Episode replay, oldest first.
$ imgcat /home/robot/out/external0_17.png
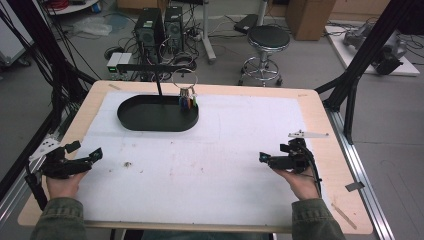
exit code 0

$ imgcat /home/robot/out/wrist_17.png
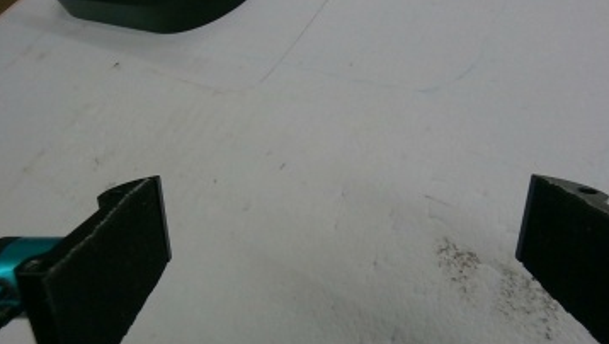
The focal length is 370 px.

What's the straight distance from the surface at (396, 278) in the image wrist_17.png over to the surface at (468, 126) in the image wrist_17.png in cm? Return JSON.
{"estimate_cm": 9.4}

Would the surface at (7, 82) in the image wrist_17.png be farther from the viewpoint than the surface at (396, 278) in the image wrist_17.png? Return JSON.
{"estimate": true}

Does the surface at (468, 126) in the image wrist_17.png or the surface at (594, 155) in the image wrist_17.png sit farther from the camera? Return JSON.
{"estimate": "surface at (468, 126) in the image wrist_17.png"}

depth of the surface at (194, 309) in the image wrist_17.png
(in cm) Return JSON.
{"estimate_cm": 19.0}

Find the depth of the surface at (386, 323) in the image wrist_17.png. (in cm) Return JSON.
{"estimate_cm": 16.1}

